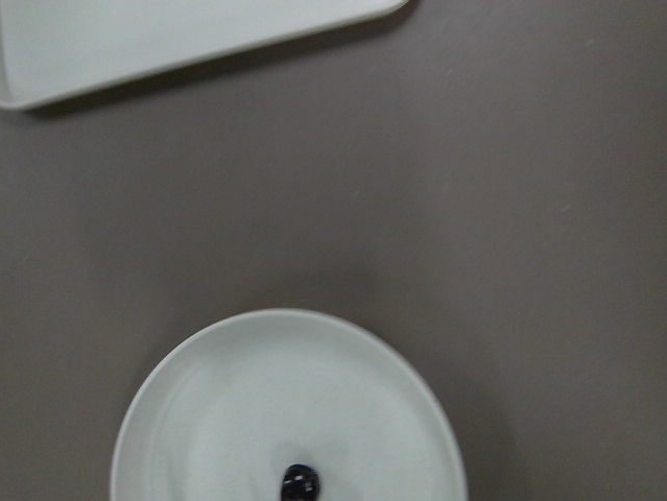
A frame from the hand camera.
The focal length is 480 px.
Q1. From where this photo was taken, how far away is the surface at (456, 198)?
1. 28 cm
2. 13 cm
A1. 1.

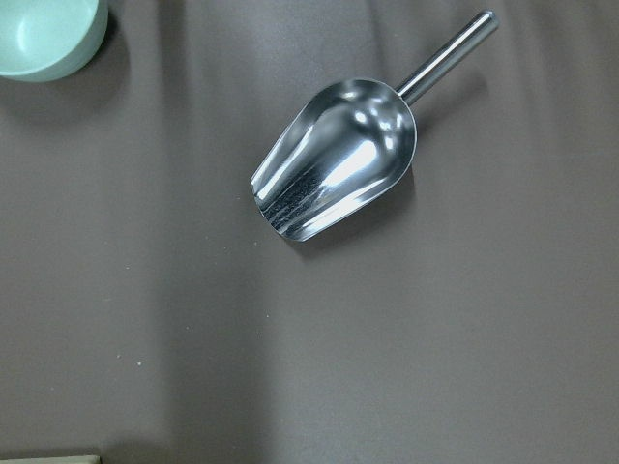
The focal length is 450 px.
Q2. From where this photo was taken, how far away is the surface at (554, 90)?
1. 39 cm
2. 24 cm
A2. 1.

